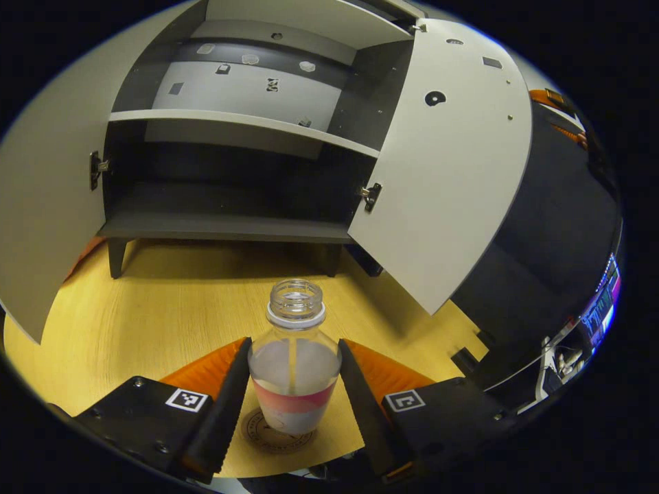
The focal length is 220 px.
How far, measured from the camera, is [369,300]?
41.5cm

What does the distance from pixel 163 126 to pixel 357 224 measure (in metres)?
0.488

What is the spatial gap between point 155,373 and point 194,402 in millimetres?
197

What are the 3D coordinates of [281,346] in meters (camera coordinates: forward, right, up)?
(0.102, -0.024, -0.060)

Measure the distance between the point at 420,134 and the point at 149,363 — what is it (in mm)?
506

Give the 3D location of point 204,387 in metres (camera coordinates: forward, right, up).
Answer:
(0.071, -0.056, -0.077)

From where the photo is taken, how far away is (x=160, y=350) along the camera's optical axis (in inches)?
7.07

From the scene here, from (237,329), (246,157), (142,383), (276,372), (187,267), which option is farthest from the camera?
(246,157)

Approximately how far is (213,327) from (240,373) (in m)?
0.187

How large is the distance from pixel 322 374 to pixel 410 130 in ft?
1.205

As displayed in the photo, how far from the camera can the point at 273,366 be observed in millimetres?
98

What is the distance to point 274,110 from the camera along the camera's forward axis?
1.499ft

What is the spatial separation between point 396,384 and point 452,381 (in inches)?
1.16

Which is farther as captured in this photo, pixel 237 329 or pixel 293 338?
pixel 237 329

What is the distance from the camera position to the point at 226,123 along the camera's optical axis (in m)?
0.209

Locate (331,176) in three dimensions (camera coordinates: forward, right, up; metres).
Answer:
(0.485, 0.009, 0.184)

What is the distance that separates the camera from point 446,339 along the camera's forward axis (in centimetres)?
38.2

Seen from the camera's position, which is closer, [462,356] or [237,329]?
[237,329]

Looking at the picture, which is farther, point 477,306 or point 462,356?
point 477,306

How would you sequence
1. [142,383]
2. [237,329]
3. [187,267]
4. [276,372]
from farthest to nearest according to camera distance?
1. [187,267]
2. [237,329]
3. [276,372]
4. [142,383]

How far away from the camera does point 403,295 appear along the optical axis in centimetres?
46.9

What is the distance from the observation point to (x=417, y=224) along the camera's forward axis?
283mm

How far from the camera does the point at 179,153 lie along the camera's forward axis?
0.369 meters
